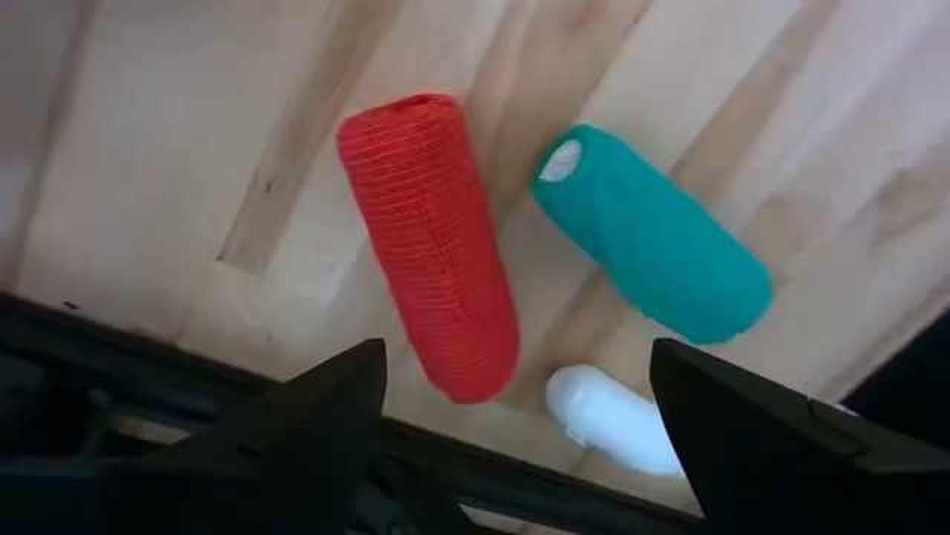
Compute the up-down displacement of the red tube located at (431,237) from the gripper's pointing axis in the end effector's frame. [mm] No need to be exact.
Up 17 mm
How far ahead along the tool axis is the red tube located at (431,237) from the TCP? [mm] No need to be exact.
Roughly 38 mm
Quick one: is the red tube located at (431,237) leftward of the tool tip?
Yes
